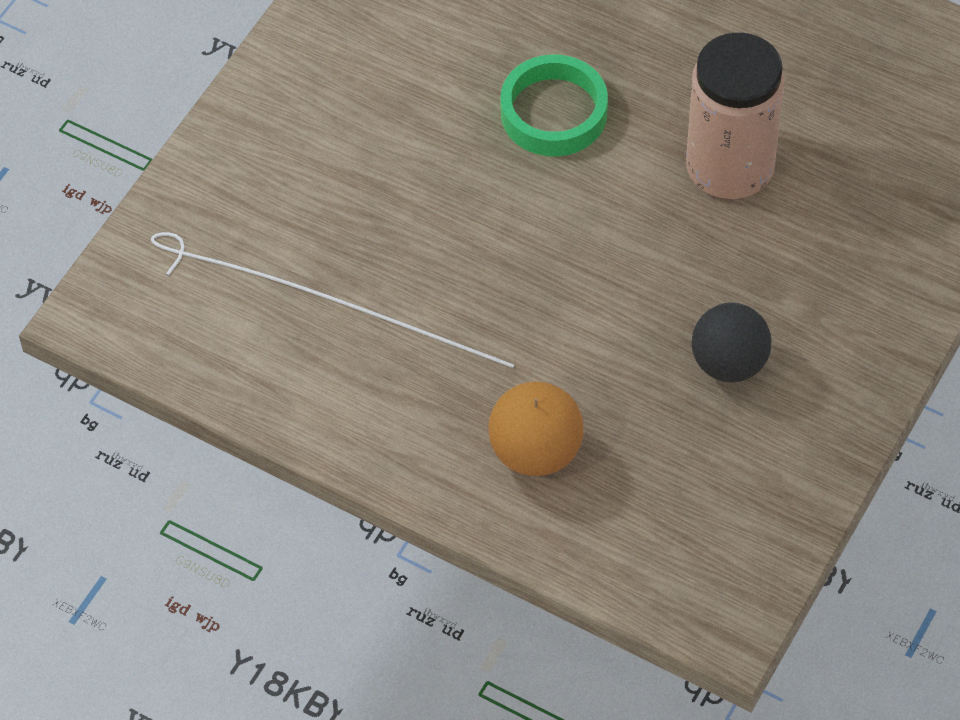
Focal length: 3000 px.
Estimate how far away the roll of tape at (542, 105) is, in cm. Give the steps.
Physical size: about 9.3 cm
Opposite edges: (501, 105), (606, 105)
Size in the image = 606 - 501 = 105 px
Depth = focal length * physical size / size in the image = 3000 * 9.3 / 105 = 265.7 cm
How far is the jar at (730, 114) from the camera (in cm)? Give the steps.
Physical size: about 7.5 cm
Opposite edges: (690, 110), (779, 120)
Size in the image = sqrt((779 - 690)^2 + (120 - 110)^2) = 90 px
Depth = focal length * physical size / size in the image = 3000 * 7.5 / 90 = 250.0 cm
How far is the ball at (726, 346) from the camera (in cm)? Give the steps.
Physical size: about 6.5 cm
Opposite edges: (703, 370), (759, 314)
Size in the image = sqrt((759 - 703)^2 + (370 - 314)^2) = 79 px
Depth = focal length * physical size / size in the image = 3000 * 6.5 / 79 = 246.8 cm
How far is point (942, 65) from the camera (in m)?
2.692
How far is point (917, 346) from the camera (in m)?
2.535
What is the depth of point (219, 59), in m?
3.575
